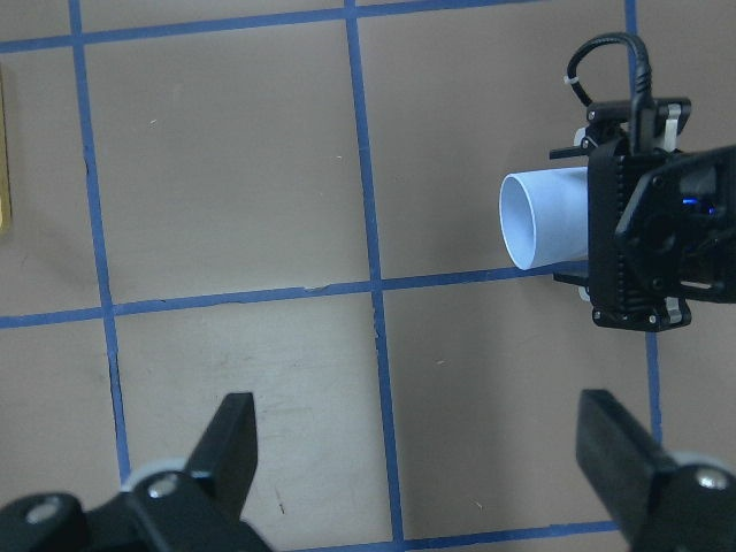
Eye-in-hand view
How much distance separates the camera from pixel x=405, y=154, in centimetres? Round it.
~47 cm.
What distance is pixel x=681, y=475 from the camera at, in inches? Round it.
~4 in.
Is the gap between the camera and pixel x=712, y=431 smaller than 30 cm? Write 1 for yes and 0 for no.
0
